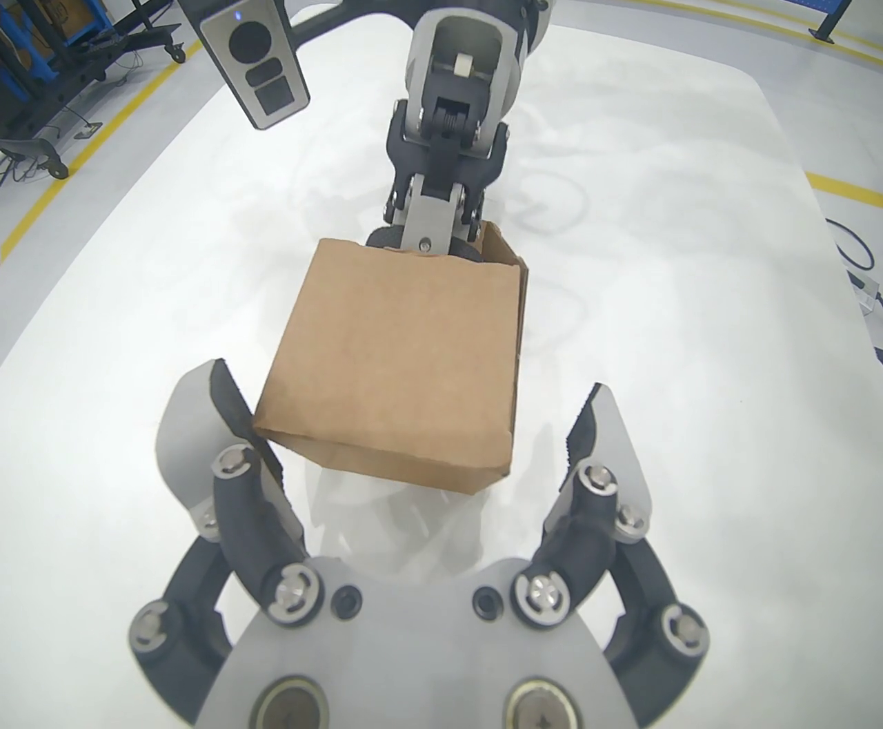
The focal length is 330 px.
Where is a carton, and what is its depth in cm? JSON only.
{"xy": [400, 345], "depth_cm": 10.9}
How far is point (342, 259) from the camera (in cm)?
12.4
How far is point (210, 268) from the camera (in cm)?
22.8
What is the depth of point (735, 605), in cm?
14.3
